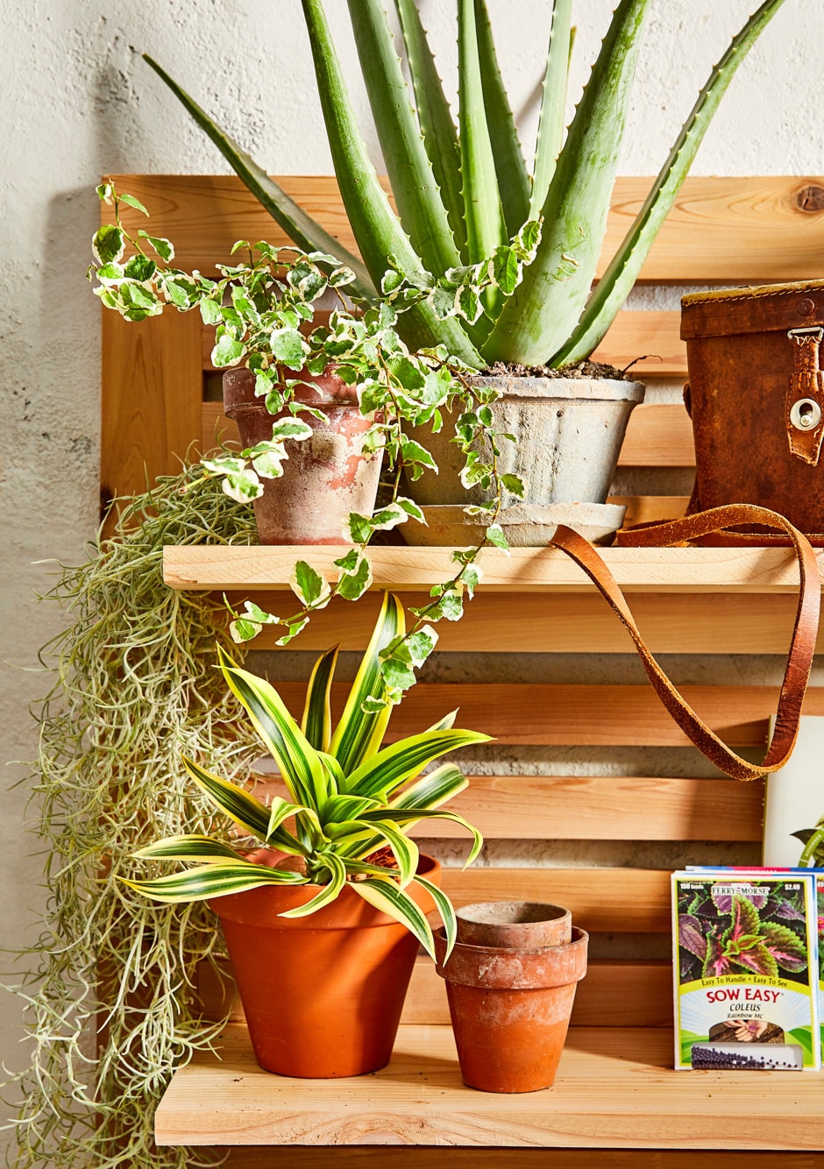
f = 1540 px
longest side of the gray stone pot at pixel 543,442 = 0.140m
the seed packet at pixel 747,969 to the leather strap loop at pixel 655,670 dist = 0.212m
the seed packet at pixel 747,969 physical width = 0.085m
the leather strap loop at pixel 655,670 physical width = 0.142m
depth at the gray stone pot at pixel 543,442 = 0.862m
the small terracotta pot at pixel 319,976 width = 0.122m
